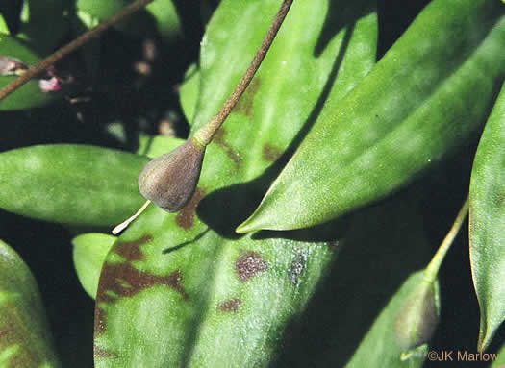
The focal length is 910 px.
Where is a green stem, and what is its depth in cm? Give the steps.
Location: (445, 244)
Edge pixels: (426, 282), (468, 198)
Span in pixels = √((468 - 426)² + (282 - 198)²) = 94 px
Physical span ≈ 1.8 cm
Distance from the camera = focal length × physical span / span in pixels = 910 × 1.8 / 94 = 17.4 cm
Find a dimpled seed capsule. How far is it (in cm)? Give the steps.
Location: (173, 176)
Edge pixels: (152, 201), (200, 145)
Span in pixels = √((200 - 152)² + (201 - 145)²) = 74 px
Physical span ≈ 1.2 cm
Distance from the camera = focal length × physical span / span in pixels = 910 × 1.2 / 74 = 14.8 cm
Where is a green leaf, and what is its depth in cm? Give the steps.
Location: (90, 258)
Edge pixels: (87, 292), (94, 233)
Span in pixels = √((94 - 87)² + (292 - 233)²) = 59 px
Physical span ≈ 1.2 cm
Distance from the camera = focal length × physical span / span in pixels = 910 × 1.2 / 59 = 18.5 cm
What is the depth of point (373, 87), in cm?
16.1
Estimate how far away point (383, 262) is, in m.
0.18
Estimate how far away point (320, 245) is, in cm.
17.0
